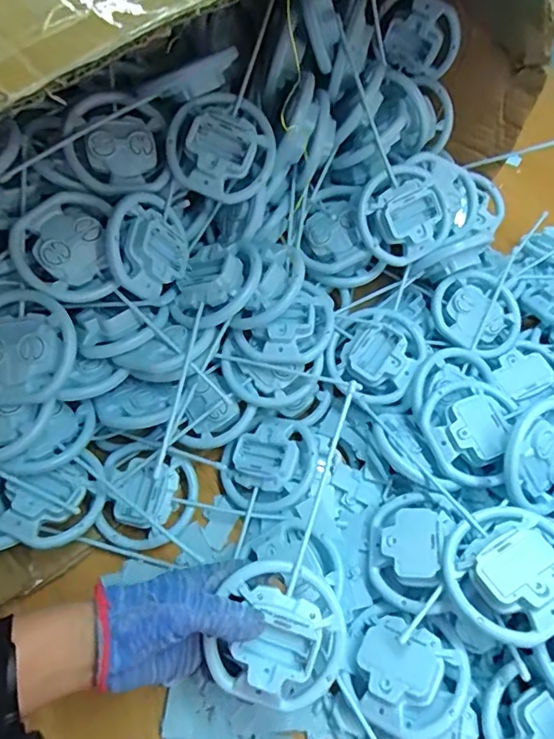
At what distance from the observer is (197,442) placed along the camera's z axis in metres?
0.529

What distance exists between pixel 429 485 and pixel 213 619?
9.42 inches

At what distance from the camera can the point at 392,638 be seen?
426 millimetres

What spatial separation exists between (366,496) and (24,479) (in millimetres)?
326

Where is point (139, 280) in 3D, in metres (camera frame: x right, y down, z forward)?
(-0.128, -0.083, 0.471)

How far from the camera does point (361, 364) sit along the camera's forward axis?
0.540 m

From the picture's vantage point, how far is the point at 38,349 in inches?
17.10

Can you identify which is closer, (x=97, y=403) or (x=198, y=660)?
(x=198, y=660)

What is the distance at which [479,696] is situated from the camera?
419 millimetres

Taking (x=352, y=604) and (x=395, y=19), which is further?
(x=395, y=19)

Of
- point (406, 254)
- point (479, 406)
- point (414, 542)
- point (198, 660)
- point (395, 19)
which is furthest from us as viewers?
point (395, 19)

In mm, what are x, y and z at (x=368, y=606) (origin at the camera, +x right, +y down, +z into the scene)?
(83, 215, 464)

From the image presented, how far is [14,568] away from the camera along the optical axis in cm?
47.9

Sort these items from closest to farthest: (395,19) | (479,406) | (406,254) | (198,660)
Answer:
(198,660)
(479,406)
(406,254)
(395,19)

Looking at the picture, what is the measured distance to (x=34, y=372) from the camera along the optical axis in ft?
1.426

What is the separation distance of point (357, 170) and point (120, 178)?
276mm

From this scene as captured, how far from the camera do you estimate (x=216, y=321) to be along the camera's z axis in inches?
19.36

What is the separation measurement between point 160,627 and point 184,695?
152mm

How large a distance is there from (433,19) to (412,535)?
599 millimetres

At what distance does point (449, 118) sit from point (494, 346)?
30.6cm

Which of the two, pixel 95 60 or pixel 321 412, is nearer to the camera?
pixel 95 60

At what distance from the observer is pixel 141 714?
0.436 m

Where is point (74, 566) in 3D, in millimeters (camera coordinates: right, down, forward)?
(-197, 192, 499)
